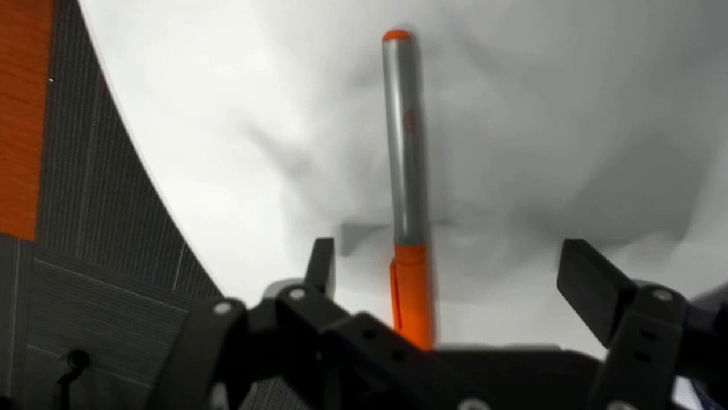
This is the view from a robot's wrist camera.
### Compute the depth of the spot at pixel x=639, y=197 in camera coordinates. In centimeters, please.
16.1

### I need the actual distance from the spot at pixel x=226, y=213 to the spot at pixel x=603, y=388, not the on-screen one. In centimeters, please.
13.6

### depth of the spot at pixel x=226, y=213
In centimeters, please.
16.4

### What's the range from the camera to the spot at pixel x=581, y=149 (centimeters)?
15.4

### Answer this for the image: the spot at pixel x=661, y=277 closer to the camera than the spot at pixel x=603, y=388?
no

